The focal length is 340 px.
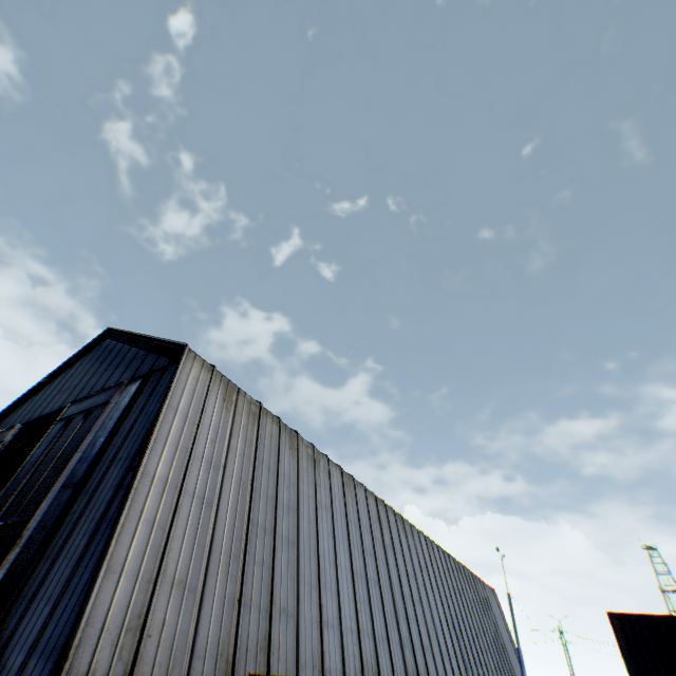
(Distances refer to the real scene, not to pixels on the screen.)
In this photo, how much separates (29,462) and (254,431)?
31.9 feet

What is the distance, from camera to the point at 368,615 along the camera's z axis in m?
15.3

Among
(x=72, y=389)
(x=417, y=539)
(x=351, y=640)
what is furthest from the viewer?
(x=417, y=539)

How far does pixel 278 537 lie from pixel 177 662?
4.98 metres

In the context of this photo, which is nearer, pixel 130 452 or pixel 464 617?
pixel 130 452

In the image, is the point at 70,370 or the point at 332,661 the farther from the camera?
the point at 70,370

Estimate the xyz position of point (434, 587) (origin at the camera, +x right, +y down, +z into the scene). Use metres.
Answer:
(6.84, 17.69, 23.94)

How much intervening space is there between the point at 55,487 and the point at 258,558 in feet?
23.8

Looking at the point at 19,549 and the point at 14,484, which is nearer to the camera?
the point at 19,549

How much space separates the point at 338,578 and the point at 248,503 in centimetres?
592

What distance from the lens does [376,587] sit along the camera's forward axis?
669 inches

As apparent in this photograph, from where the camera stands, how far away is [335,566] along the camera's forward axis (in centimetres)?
1479

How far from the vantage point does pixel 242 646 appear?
9.32m

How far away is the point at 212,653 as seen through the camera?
8.55 m

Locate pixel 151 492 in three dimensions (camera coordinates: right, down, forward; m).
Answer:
(-5.01, 4.16, 9.08)

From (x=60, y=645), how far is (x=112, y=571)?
1.47 m

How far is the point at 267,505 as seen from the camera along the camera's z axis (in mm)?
12820

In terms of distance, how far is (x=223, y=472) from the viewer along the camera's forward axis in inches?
458

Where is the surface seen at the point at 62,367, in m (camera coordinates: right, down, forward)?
(-18.28, 1.93, 22.45)

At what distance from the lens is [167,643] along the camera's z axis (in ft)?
25.5

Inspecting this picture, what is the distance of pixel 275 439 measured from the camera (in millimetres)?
15219

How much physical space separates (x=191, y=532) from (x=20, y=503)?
7.71 m

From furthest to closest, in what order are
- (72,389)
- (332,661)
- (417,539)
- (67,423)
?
(417,539), (72,389), (67,423), (332,661)
